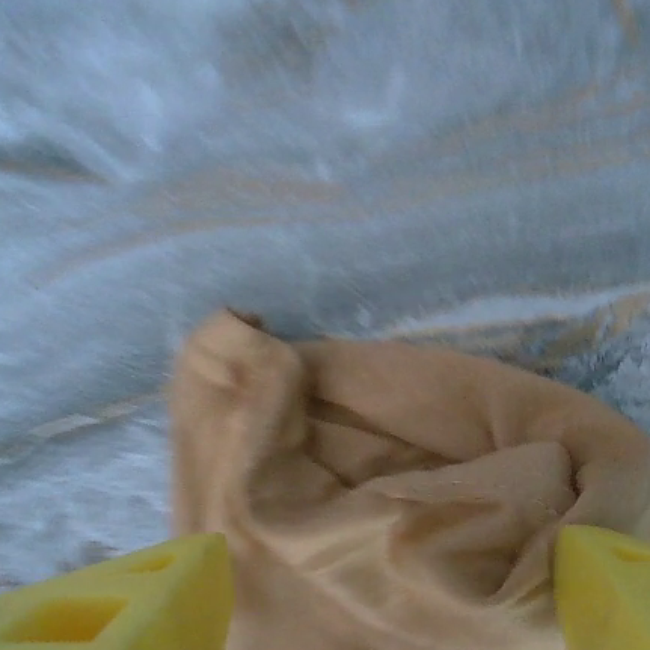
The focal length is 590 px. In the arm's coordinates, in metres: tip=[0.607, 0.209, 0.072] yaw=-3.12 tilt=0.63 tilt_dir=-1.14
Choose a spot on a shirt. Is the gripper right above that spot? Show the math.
Shirt: pixel (400, 486)
Where the gripper would land: (418, 536)
Error right in the image ≈ -0.005 m
Error up in the image ≈ 0.009 m
Image right, in the arm's axes = (cos(yaw), sin(yaw)) = (cos(-3.12), sin(-3.12)) = (-1.000, -0.022)
Image up, in the arm's axes = (-sin(yaw), cos(yaw)) = (0.022, -1.000)
Move = error right * image right + error up * image up = -0.005 * (-1.000, -0.022) + 0.009 * (0.022, -1.000) = (0.005, -0.009) m
Target = tip + move = (0.607, 0.209) + (0.005, -0.009) = (0.612, 0.200) m
Distance to move = sqrt(0.005^2 + (-0.009)^2) = 0.010 m
Lined up (within 0.02 m)? 0.010 < 0.02, so yes
